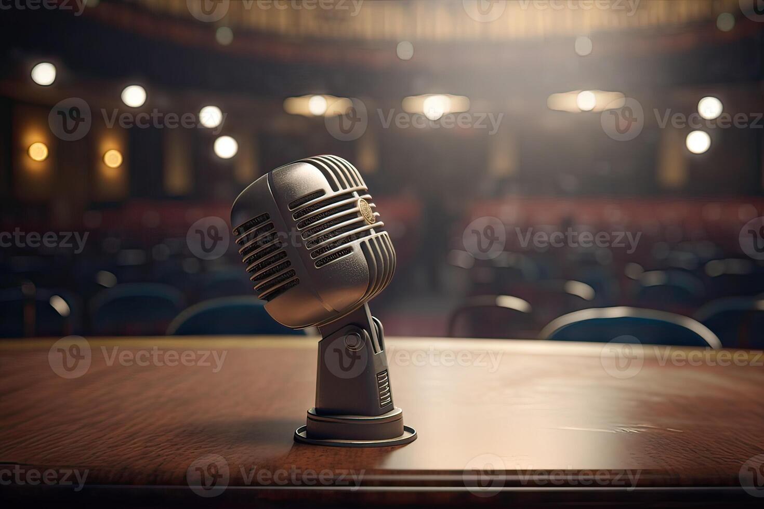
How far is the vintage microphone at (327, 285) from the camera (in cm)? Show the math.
Edges: (289, 162), (377, 446)
Real size parallel to the image plane: about 35.3 cm
Size in pixels = sqrt((377 - 289)^2 + (446 - 162)^2) = 297 px
Focal length: about 730 px
Depth = focal length * real size / size in pixels = 730 * 35.3 / 297 = 86.8 cm
